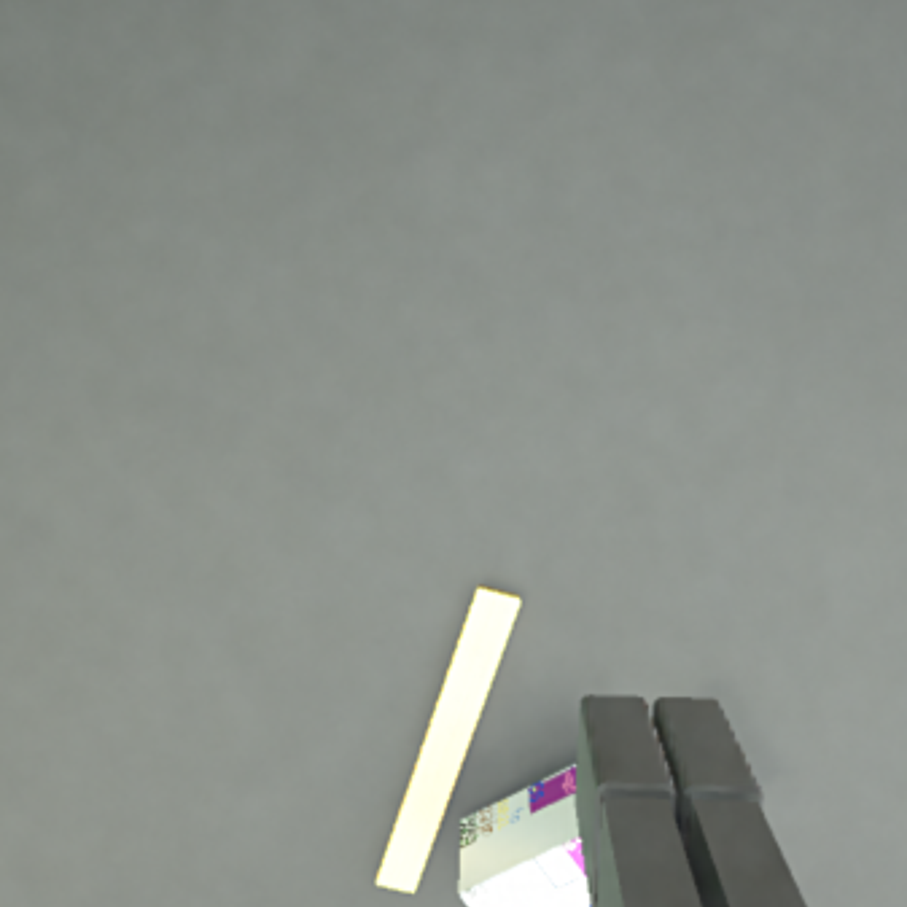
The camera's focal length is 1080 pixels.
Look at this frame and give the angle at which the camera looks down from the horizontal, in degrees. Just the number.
68
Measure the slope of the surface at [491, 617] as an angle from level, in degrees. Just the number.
0
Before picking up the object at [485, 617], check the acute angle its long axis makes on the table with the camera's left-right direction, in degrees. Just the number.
74
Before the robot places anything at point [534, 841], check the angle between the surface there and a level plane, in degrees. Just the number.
89
